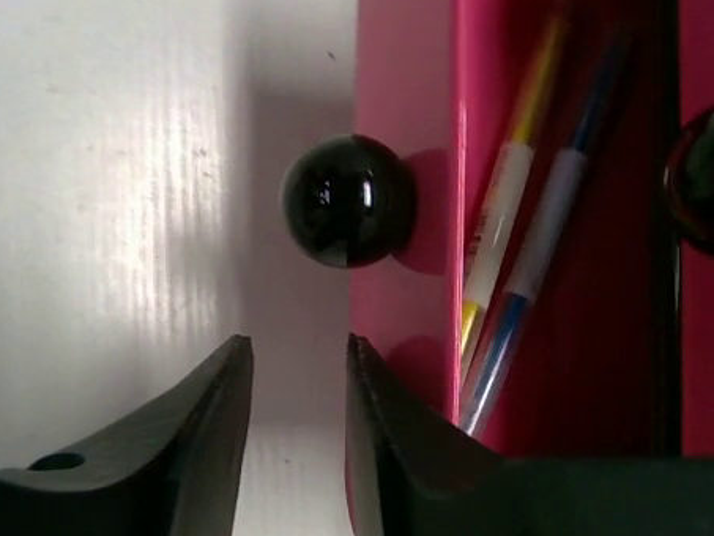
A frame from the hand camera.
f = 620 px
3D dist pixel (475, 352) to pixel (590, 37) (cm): 10.3
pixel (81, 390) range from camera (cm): 19.9
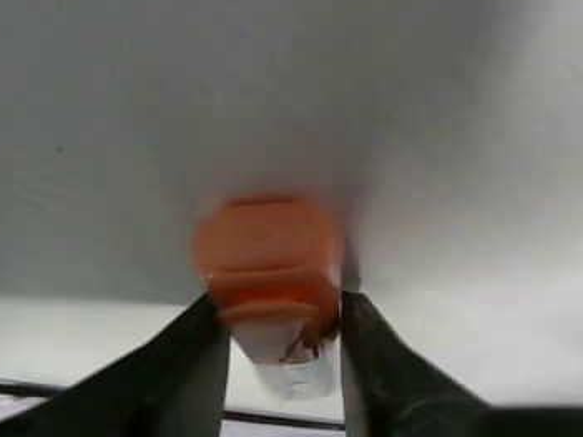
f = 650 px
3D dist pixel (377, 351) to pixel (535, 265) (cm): 5.7
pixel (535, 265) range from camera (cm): 14.1
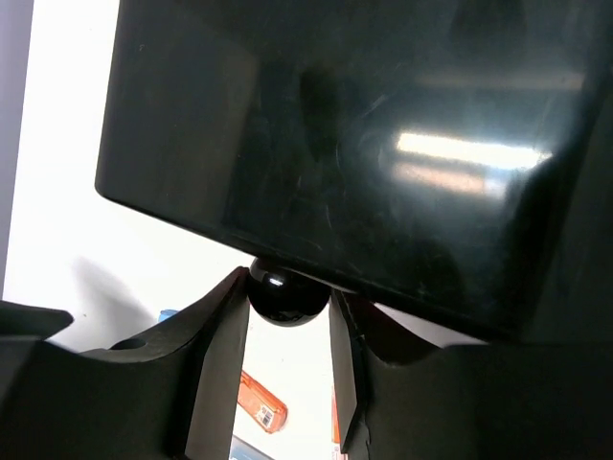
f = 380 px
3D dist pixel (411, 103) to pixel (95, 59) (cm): 52.8
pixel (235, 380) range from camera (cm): 11.4
